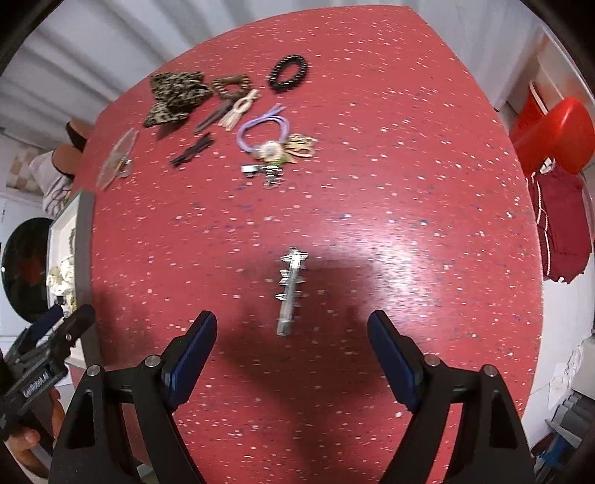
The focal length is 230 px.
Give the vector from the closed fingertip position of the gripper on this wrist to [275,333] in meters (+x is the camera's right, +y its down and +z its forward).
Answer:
(-0.013, 0.024, 0.038)

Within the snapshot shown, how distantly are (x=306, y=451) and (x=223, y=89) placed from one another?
0.37 meters

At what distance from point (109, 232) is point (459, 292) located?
402 millimetres

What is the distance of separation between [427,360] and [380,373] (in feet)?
0.29

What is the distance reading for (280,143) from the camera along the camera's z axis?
0.17 meters

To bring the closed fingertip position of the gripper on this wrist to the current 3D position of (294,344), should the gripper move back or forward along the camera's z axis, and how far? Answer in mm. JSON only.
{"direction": "forward", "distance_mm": 33}

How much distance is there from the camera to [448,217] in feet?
0.47

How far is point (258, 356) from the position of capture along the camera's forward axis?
16.9cm

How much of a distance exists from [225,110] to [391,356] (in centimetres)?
25.9

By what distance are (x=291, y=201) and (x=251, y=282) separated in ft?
0.23

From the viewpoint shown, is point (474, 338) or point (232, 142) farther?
point (232, 142)

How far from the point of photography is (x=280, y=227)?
17.7 cm

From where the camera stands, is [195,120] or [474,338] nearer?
[474,338]

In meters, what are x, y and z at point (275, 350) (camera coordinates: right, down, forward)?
(-0.013, 0.074, 0.166)

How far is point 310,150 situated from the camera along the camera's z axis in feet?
0.58

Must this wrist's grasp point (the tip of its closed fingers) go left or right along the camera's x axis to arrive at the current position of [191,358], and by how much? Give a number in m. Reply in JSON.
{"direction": "left", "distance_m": 0.041}

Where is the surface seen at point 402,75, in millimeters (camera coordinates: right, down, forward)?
(118, -190, 166)

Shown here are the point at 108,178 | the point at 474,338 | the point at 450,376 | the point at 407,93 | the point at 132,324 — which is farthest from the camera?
the point at 108,178

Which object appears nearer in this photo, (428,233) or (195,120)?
(428,233)

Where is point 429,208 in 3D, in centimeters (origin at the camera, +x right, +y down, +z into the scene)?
(10.5, -3.5, 14.9)

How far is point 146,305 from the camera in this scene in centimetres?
20.8

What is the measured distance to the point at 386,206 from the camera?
158 mm

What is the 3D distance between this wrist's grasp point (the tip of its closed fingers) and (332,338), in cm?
4.6

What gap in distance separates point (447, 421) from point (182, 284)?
272 mm

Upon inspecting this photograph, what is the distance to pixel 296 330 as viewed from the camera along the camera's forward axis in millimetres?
164

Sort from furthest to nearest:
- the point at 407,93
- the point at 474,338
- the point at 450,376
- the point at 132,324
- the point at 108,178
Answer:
the point at 108,178 → the point at 132,324 → the point at 407,93 → the point at 474,338 → the point at 450,376

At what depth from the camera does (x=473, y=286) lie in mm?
133
